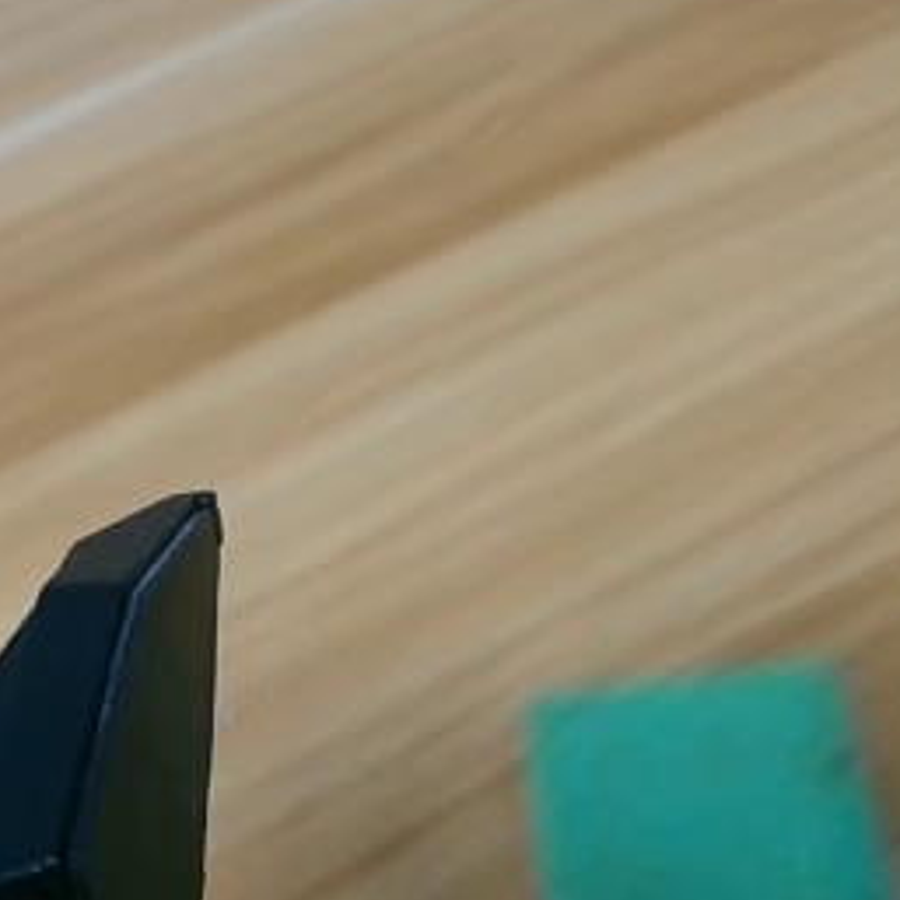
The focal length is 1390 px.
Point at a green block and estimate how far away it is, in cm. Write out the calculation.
Pixel: (709, 838)
Opposite edges: (544, 881), (885, 842)
Size in pixels = sqrt((885 - 544)**2 + (881 - 842)**2) = 343 px
Real size ~ 5.1 cm
Distance from the camera = focal length * real size / size in pixels = 1390 * 5.1 / 343 = 20.7 cm
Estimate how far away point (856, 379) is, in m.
0.253
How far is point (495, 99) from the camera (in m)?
0.303
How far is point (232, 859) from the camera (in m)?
0.214
